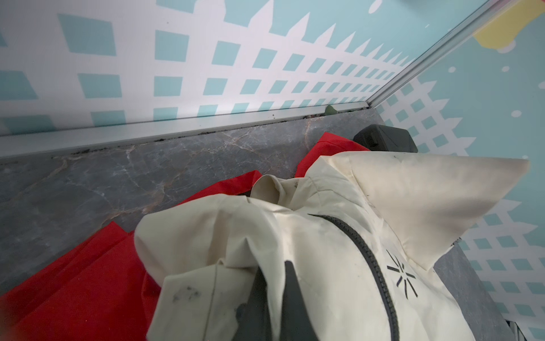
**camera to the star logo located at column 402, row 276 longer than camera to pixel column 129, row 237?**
yes

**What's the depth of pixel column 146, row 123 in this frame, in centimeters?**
It's roughly 25.2 centimeters from the lens.

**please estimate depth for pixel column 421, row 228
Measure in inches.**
Pixel column 421, row 228 sits about 11.7 inches away.

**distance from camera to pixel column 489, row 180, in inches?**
The camera is 10.5 inches from pixel column 489, row 180.

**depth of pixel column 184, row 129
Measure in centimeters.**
I'd estimate 27.4 centimeters.

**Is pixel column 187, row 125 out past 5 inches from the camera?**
yes

